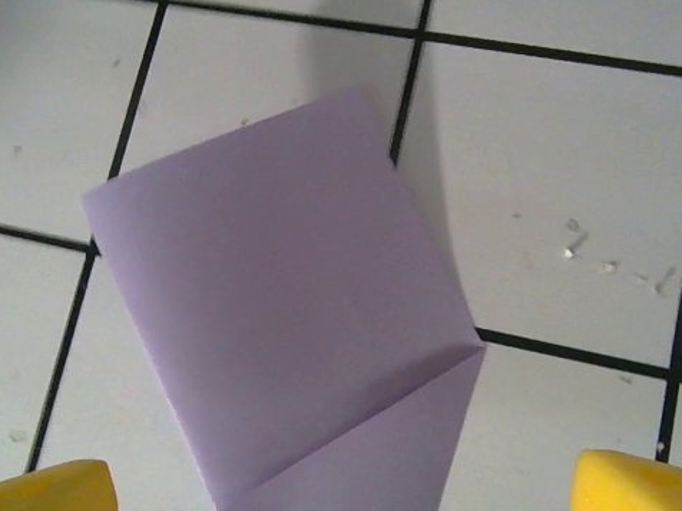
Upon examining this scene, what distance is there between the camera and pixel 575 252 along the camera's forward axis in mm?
185

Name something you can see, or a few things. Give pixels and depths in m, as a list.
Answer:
- paper (284, 315): 0.179 m

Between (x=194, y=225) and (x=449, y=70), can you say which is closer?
(x=194, y=225)

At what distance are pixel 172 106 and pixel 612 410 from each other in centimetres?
18.3

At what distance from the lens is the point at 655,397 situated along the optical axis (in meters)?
0.174

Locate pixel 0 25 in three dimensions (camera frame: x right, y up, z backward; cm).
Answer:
(-13.6, 9.2, -22.5)

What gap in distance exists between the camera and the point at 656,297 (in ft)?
0.590

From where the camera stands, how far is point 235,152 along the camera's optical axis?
183 millimetres

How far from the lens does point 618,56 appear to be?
0.643ft

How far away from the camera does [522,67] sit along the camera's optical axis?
0.652ft

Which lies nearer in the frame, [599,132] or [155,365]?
[155,365]

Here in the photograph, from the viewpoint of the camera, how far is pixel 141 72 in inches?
8.43

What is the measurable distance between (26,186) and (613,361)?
0.706 ft

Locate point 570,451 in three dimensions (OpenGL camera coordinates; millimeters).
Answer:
(71, -61, -174)

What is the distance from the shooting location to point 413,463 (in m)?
0.178

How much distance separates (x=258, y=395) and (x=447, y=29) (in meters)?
0.142

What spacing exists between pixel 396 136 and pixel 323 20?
53 millimetres
